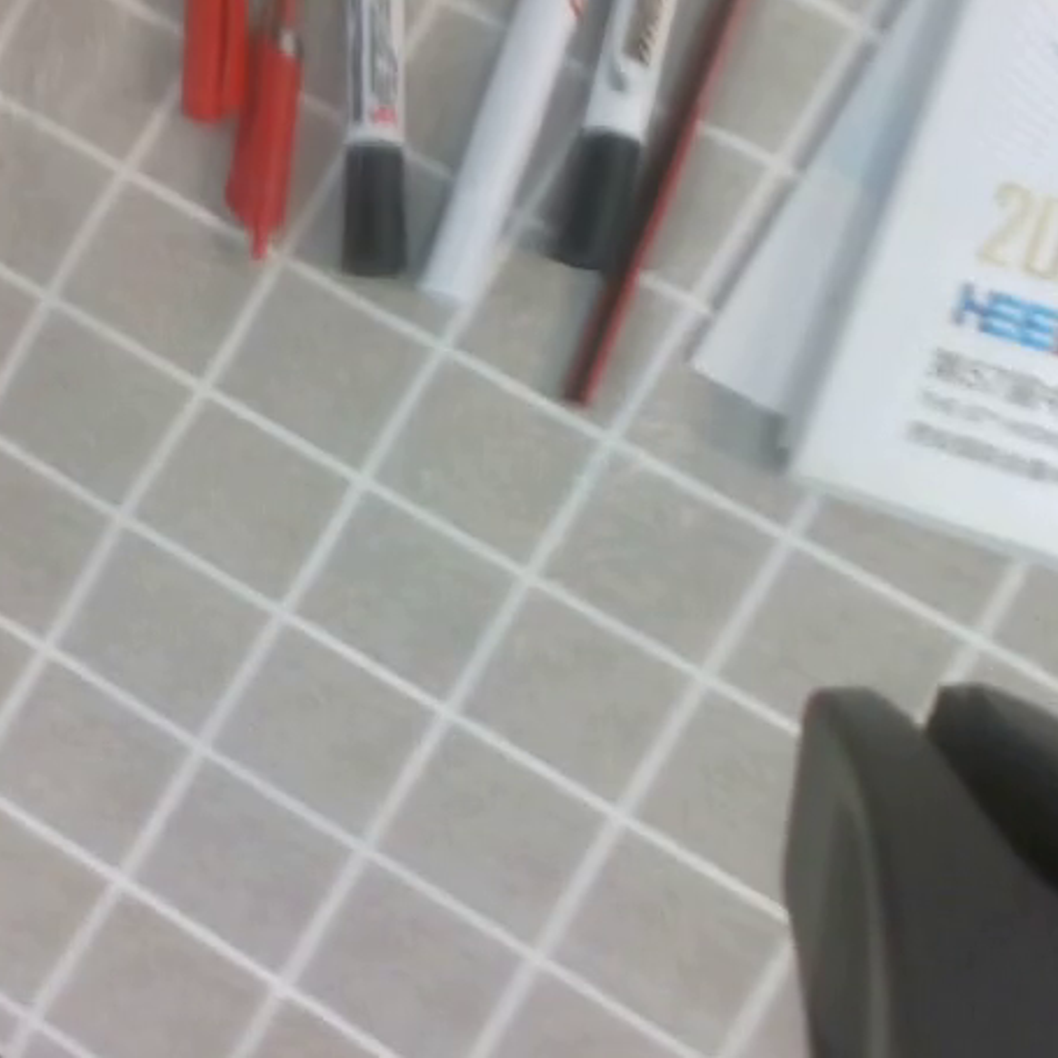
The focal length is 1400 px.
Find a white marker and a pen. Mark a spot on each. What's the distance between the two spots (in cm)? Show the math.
White marker: at (484, 187), depth: about 34.6 cm
Pen: at (628, 70), depth: about 34.0 cm
Offset across the image: about 4.3 cm
Depth offset = 34.6 - 34.0 = 0.6 cm
Total distance = sqrt(offset across the image^2 + depth offset^2) = sqrt(4.3^2 + 0.6^2) = 4.3 cm
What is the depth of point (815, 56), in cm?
34.7
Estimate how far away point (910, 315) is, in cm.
32.3
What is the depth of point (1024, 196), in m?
0.321
